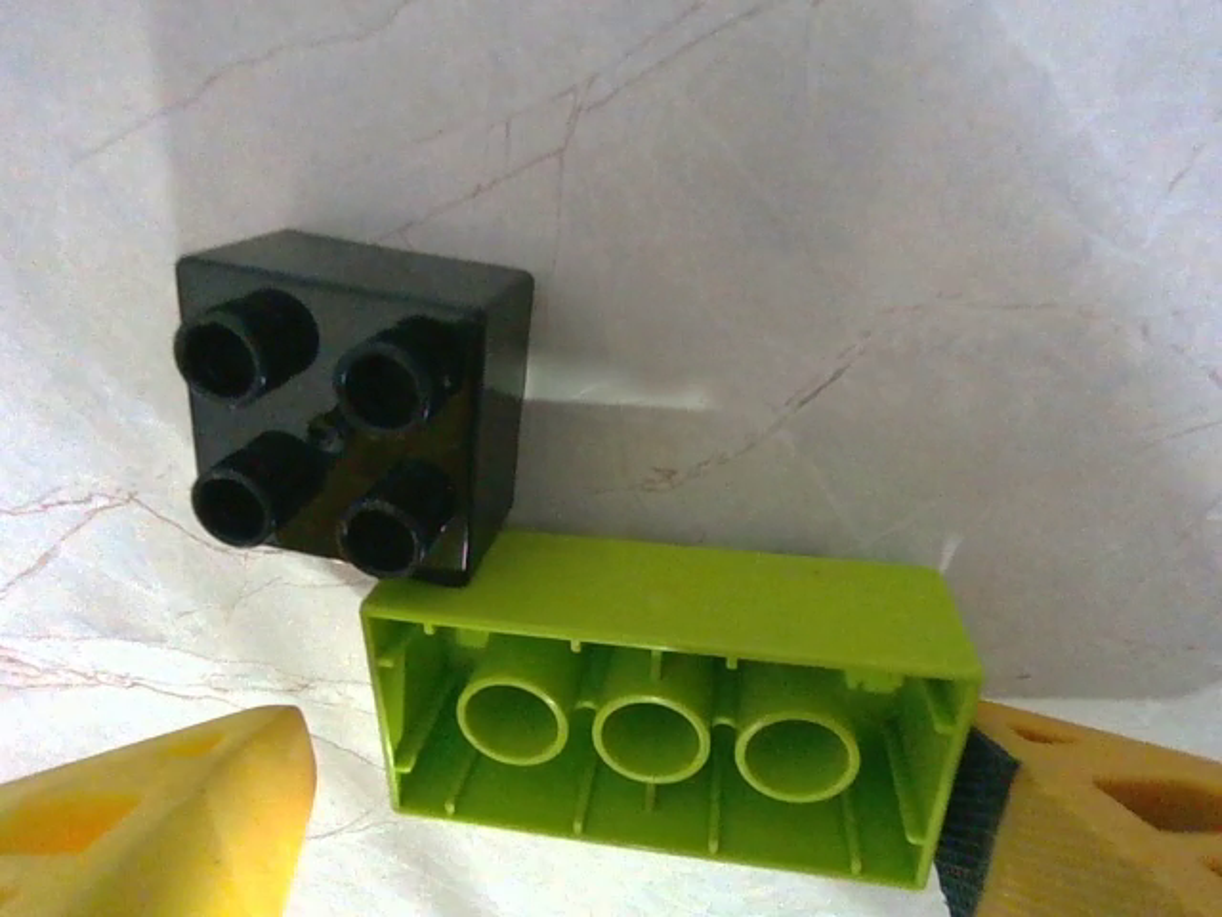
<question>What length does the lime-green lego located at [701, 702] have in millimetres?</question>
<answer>The maximum extent of the lime-green lego located at [701, 702] is roughly 65 mm.</answer>
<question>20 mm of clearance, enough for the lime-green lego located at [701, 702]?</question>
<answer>No.</answer>
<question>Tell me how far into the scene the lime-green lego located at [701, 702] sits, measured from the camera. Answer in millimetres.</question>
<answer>The camera sees the lime-green lego located at [701, 702] at a depth of 83 mm.</answer>
